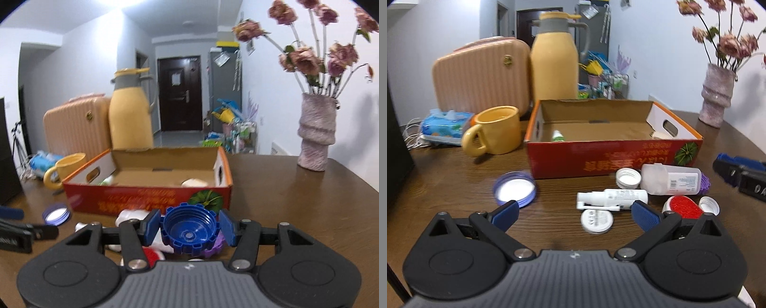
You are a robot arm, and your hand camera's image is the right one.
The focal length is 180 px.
How far into the scene is the tissue pack at (444,125), counting from the camera (mm)?
~337 millimeters
Is the breadth of the round white lid at (597,221) smaller than 20 millimeters?
nope
